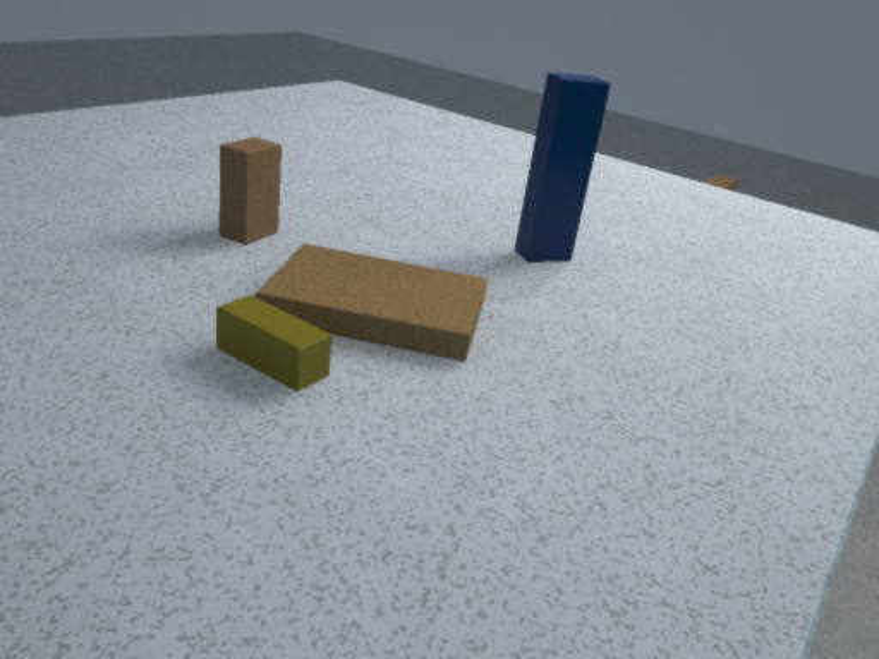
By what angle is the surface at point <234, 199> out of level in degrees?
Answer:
90
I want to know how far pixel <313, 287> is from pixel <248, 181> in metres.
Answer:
0.111
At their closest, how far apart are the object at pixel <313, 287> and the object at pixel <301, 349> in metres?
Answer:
0.018
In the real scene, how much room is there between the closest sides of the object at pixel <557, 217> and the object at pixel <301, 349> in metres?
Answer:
0.225
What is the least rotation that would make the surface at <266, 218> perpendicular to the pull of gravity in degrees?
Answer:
90
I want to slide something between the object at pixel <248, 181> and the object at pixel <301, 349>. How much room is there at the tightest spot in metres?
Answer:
0.127
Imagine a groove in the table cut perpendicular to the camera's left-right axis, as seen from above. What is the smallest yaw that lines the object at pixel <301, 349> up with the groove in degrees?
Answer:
59
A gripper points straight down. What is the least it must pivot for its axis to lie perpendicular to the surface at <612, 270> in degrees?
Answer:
0
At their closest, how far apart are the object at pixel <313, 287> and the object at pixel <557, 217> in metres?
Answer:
0.085
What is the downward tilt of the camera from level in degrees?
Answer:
27
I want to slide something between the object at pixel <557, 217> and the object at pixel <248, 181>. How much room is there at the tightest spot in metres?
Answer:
0.176
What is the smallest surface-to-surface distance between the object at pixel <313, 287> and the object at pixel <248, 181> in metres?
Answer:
0.048
